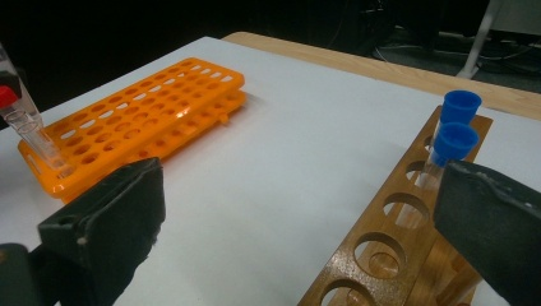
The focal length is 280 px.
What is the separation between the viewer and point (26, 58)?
84.4 centimetres

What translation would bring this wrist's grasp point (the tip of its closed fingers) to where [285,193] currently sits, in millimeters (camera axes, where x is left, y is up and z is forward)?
(-6, -33, 158)

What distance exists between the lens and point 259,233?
241 mm

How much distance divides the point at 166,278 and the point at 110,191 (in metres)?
0.186

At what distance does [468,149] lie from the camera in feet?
0.414

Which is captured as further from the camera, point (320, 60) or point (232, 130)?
point (320, 60)

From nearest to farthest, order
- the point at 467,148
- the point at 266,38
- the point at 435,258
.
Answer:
the point at 467,148, the point at 435,258, the point at 266,38

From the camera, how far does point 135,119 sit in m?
0.314

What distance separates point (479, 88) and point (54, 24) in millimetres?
1139

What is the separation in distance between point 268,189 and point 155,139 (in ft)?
0.431

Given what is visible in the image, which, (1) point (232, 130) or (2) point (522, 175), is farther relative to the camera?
(1) point (232, 130)

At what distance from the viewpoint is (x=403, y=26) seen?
71.63 inches

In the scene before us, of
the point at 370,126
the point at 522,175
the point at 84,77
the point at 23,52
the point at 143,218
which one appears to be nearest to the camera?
the point at 143,218

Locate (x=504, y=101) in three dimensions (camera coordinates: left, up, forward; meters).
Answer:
(-0.311, 0.068, 0.364)

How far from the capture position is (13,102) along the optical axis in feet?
0.784

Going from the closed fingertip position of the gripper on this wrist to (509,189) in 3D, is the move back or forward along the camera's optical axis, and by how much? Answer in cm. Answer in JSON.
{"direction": "back", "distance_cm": 4.8}

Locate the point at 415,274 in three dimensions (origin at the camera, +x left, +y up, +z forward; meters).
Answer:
(-0.064, -0.054, 0.121)

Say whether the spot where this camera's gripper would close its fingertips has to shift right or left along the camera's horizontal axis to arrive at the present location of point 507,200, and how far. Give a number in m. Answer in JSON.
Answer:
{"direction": "right", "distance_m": 0.045}

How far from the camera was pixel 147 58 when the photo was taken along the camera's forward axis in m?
1.169

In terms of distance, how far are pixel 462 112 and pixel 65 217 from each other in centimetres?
16.5

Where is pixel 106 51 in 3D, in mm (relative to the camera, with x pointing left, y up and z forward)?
(609, 376, 1026)

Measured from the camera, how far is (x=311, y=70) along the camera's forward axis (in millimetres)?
443

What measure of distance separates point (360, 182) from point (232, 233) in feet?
0.425

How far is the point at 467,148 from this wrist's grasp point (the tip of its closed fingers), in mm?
83

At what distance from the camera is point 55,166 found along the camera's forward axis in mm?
257

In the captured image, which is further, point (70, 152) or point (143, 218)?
point (70, 152)
